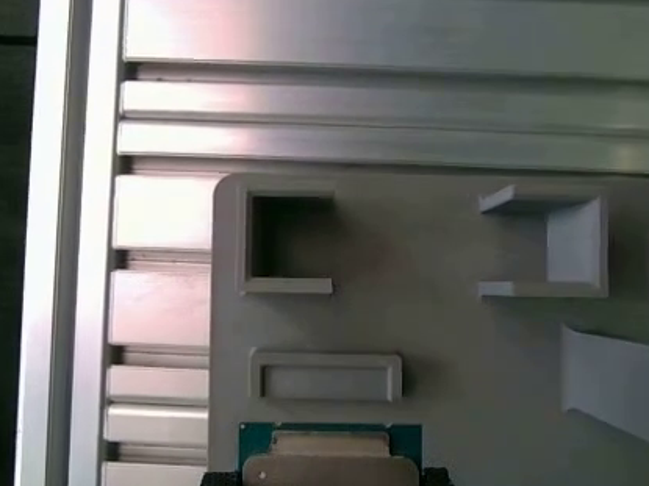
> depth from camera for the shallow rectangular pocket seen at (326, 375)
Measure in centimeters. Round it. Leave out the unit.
24
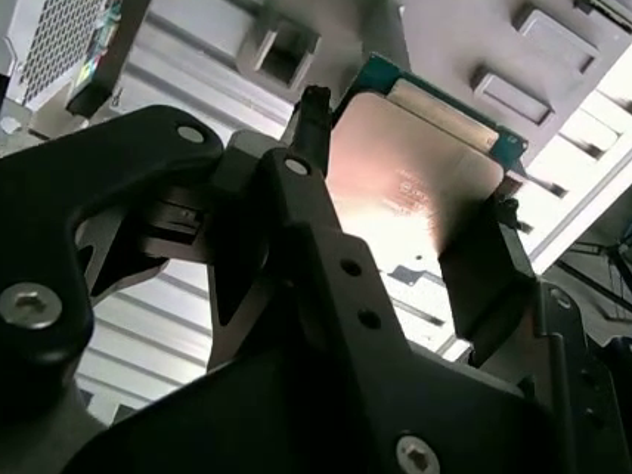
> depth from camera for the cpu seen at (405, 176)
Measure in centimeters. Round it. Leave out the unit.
14
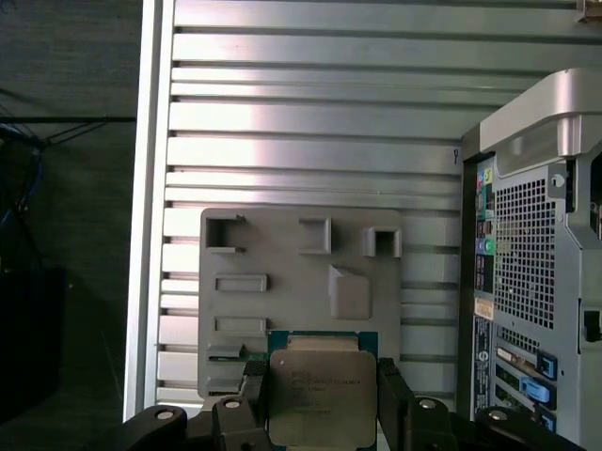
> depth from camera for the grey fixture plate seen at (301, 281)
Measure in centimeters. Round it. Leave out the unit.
40
